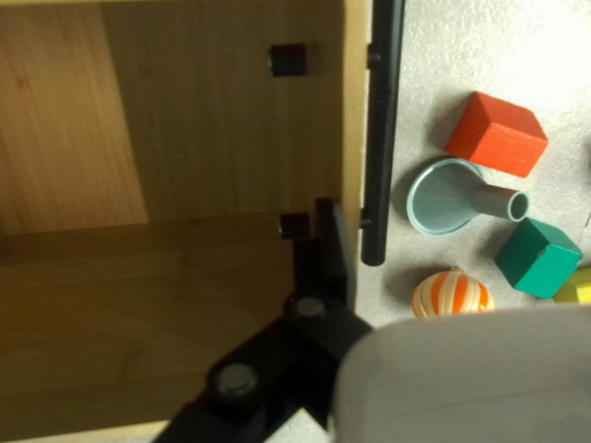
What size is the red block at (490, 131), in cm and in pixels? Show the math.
Real size ≈ 4.8 cm
Endpoints: (459, 121), (543, 150)
Size in pixels = √((543 − 459)² + (150 − 121)²) = 89 px
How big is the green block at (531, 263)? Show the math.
Real size ≈ 5.1 cm
Endpoints: (512, 286), (561, 230)
Size in pixels = √((561 − 512)² + (286 − 230)²) = 74 px
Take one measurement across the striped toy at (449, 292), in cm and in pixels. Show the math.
Real size ≈ 4.7 cm
Endpoints: (413, 295), (486, 289)
Size in pixels = √((486 − 413)² + (295 − 289)²) = 73 px
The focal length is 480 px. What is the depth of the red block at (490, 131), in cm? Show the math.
Distance = focal length × real size / size in pixels = 480 × 4.8 / 89 = 25.9 cm
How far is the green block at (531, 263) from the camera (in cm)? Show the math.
Distance = focal length × real size / size in pixels = 480 × 5.1 / 74 = 33.1 cm
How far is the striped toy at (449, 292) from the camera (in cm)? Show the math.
Distance = focal length × real size / size in pixels = 480 × 4.7 / 73 = 30.9 cm
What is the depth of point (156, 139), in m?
0.26
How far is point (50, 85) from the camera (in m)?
0.24
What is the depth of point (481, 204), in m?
0.27
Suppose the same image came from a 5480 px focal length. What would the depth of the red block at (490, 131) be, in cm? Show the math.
Distance = focal length × real size / size in pixels = 5480 × 4.8 / 89 = 295.6 cm
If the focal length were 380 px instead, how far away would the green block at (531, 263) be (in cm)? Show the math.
Distance = focal length × real size / size in pixels = 380 × 5.1 / 74 = 26.2 cm
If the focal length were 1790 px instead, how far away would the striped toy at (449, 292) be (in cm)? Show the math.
Distance = focal length × real size / size in pixels = 1790 × 4.7 / 73 = 115.2 cm
